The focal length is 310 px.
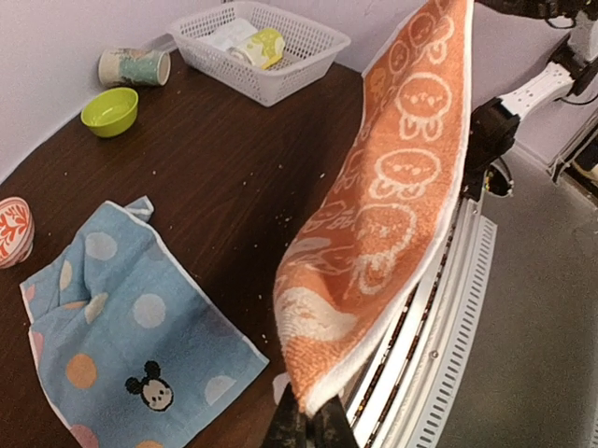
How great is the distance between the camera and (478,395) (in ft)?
1.125

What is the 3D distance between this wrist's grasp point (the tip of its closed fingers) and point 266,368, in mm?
273

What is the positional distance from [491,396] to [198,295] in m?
0.418

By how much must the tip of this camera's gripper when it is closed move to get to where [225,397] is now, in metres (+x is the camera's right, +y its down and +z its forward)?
(-0.092, 0.131, 0.221)

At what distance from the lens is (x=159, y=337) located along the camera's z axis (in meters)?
0.334

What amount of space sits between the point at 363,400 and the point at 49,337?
38.6 centimetres

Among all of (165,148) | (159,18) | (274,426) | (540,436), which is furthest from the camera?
(159,18)

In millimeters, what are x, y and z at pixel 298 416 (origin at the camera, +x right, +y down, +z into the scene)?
(-2, 48, 72)

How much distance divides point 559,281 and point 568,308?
5.6cm

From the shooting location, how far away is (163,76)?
0.555 m

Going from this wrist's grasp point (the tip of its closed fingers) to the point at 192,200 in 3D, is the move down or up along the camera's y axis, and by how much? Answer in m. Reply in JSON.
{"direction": "up", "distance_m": 0.102}

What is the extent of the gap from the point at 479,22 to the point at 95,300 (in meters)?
0.849

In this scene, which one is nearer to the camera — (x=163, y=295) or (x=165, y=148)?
(x=163, y=295)

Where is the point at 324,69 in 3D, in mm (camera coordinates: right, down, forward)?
(38, -351, 610)

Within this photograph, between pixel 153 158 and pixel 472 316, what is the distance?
0.558 m

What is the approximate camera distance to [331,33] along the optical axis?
1.915 feet

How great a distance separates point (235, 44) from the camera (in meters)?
0.593

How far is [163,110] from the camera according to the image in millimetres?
536

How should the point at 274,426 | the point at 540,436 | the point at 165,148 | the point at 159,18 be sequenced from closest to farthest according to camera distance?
the point at 274,426, the point at 540,436, the point at 165,148, the point at 159,18

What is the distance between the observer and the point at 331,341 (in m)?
0.091

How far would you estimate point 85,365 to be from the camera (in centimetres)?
29.6

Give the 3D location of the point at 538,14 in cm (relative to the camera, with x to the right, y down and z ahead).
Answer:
(25.5, -24.1, 22.1)

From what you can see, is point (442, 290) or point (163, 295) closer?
point (163, 295)

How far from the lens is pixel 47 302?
0.321 metres

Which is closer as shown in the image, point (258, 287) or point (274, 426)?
point (274, 426)

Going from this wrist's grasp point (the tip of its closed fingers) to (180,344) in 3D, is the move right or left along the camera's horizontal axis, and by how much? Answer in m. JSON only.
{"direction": "left", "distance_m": 0.150}

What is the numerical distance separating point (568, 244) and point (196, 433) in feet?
2.440
